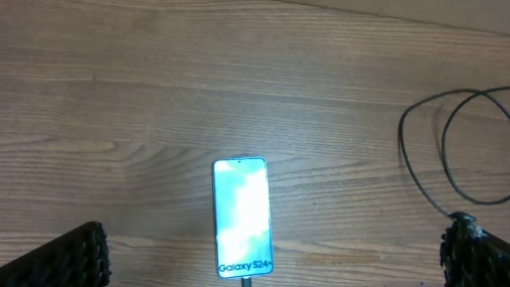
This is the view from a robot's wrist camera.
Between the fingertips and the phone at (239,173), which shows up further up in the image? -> the phone at (239,173)
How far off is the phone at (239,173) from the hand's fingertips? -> approx. 0.373 m
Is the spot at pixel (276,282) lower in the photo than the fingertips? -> yes
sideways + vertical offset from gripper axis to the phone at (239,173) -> 0.038 m left; 0.194 m down
